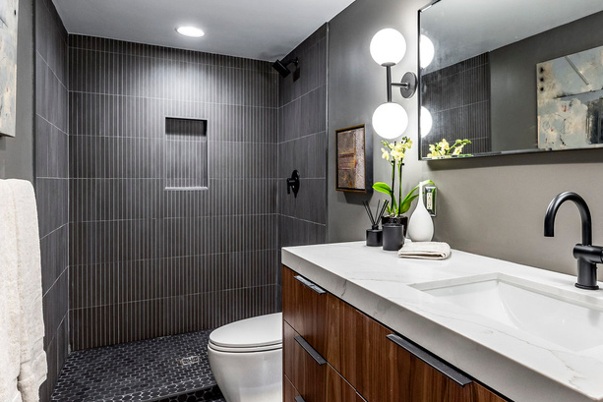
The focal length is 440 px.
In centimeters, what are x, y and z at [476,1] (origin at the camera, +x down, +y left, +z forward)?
(-71, -62, 146)

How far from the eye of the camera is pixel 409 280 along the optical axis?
1148mm

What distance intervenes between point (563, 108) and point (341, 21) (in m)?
1.65

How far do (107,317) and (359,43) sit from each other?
2.59 meters

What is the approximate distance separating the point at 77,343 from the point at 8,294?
7.24 ft

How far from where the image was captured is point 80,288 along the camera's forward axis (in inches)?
128

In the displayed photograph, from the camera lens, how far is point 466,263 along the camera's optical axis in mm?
1363

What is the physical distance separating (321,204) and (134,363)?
62.1 inches

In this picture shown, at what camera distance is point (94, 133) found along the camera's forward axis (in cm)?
323

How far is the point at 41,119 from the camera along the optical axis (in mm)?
2352

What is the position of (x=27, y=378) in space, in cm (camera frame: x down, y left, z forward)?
(52, 79, 139)

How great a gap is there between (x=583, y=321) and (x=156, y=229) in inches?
118

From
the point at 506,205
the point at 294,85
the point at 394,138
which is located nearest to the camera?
the point at 506,205

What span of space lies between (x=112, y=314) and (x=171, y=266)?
0.50 m

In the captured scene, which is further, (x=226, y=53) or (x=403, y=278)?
(x=226, y=53)

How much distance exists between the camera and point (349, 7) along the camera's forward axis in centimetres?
242

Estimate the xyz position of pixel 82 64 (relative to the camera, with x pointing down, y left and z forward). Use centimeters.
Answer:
(-96, 151, 318)

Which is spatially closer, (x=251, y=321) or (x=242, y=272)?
(x=251, y=321)

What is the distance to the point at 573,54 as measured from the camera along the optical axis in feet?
3.67

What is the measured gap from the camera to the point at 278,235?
145 inches

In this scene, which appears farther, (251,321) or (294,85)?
(294,85)

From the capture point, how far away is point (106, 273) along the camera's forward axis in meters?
3.32

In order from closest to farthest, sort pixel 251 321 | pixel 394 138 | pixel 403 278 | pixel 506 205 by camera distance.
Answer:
pixel 403 278 < pixel 506 205 < pixel 394 138 < pixel 251 321
